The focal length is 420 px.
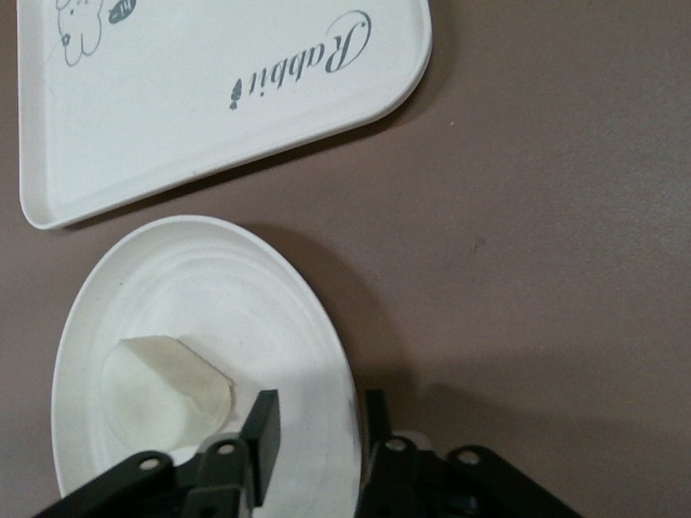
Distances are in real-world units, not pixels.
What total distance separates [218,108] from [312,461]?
0.181 metres

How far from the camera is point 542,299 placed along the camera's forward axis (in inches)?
5.98

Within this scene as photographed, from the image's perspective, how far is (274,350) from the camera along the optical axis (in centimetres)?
19.3

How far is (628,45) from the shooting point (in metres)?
0.147

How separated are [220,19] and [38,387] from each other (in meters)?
0.267

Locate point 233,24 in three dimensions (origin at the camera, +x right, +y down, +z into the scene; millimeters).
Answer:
(-61, -127, 222)

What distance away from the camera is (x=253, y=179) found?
0.213 m

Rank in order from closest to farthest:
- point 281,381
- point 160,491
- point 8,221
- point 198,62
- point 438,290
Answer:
1. point 160,491
2. point 438,290
3. point 281,381
4. point 198,62
5. point 8,221

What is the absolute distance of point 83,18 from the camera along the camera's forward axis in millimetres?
287

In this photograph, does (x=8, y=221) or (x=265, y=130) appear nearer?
(x=265, y=130)

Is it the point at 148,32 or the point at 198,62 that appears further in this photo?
the point at 148,32

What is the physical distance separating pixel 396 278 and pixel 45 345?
0.255 metres

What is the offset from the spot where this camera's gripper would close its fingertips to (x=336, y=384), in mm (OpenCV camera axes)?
(6, -8, 9)

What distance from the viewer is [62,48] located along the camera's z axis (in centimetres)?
29.9

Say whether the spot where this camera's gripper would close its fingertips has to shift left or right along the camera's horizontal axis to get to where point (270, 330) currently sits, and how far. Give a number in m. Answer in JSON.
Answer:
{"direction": "left", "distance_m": 0.025}

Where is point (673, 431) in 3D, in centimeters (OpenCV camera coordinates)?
(10.4, 5.4, 13.2)

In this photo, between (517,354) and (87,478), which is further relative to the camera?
(87,478)

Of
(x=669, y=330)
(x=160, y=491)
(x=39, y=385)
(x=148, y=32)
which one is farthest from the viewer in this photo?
(x=39, y=385)

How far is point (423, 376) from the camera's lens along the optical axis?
0.167 meters

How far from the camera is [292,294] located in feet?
0.614

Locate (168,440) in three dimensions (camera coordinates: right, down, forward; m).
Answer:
(-0.079, 0.079, 0.182)

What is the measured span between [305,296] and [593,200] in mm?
116

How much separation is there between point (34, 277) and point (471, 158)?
306 mm

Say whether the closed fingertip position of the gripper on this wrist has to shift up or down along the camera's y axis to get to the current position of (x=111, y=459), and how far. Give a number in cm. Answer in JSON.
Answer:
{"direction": "down", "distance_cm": 5.2}

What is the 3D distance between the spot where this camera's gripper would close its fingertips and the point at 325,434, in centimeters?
1.8

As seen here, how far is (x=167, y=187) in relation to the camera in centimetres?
23.0

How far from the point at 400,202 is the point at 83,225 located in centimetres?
22.0
